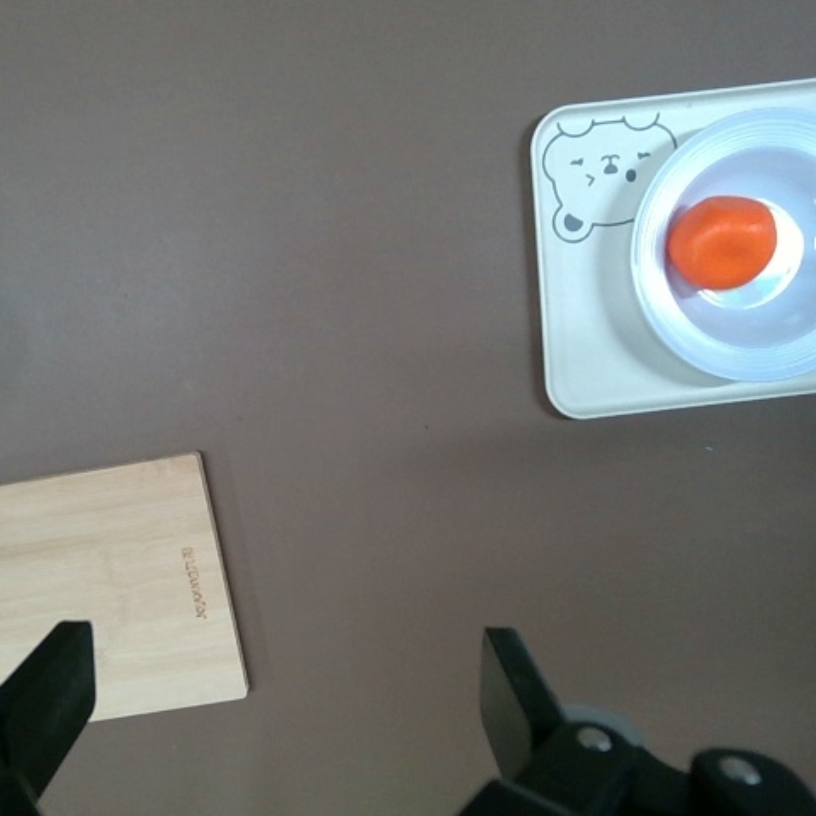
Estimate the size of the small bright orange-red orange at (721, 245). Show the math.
Physical size: about 7.4 cm
Opposite edges: (721, 196), (721, 288)
Apparent size = 288 - 196 = 92 px
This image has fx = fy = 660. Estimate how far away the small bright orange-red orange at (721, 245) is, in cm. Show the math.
Depth = focal length * physical size / apparent size = 660 * 7.4 / 92 = 53.1 cm
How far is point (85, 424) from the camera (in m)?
0.590
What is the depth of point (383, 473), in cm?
60.0
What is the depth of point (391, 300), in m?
0.577
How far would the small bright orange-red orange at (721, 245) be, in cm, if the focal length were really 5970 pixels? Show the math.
Depth = focal length * physical size / apparent size = 5970 * 7.4 / 92 = 480.2 cm
